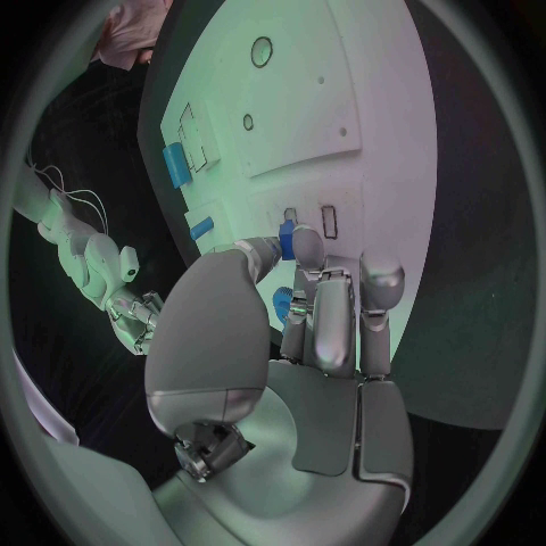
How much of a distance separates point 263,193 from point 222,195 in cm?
8.1

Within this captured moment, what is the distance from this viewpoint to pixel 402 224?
0.283 ft

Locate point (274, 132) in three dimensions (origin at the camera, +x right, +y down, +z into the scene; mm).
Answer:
(-1, -90, 104)

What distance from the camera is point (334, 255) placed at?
0.426 ft

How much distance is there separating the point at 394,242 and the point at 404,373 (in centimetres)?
16.9

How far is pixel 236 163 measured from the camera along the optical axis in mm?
153

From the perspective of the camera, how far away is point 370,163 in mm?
82

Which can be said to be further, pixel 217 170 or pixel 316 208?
pixel 217 170

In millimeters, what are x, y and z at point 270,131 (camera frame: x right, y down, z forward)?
(-5, -92, 105)

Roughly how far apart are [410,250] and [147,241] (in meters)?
0.865

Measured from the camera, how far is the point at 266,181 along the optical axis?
0.142 meters

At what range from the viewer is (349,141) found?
7.8cm

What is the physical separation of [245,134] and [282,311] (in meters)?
0.177

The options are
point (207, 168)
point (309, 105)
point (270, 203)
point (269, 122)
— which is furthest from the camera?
point (207, 168)

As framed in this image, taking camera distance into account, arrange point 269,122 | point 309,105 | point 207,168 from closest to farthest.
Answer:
point 309,105, point 269,122, point 207,168

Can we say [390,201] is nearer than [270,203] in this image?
Yes

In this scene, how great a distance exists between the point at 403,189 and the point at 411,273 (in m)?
0.055

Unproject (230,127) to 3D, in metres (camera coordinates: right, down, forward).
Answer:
(-0.048, -0.123, 0.131)

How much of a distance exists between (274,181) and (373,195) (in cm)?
8.7

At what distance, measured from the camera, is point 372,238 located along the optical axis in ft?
0.350

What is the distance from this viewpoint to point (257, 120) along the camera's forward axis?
0.343ft

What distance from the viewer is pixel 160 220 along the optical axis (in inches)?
22.55

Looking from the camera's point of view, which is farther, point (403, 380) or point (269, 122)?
point (403, 380)
